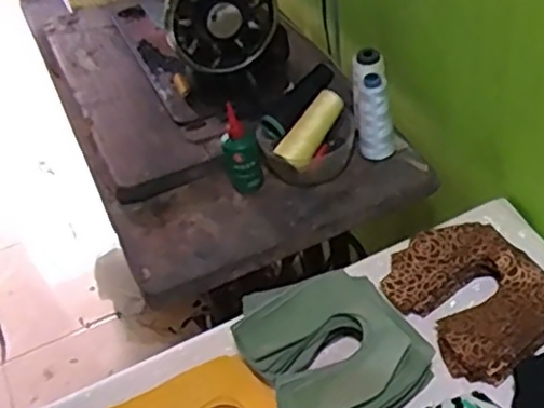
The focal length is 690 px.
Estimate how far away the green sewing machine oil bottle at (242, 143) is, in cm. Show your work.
Edges: (228, 104), (252, 194)
Actual span ~ 11.7 cm
Apparent span = sqrt((252 - 228)**2 + (194 - 104)**2) = 93 px
Depth = focal length * actual span / apparent span = 690 * 11.7 / 93 = 86.8 cm
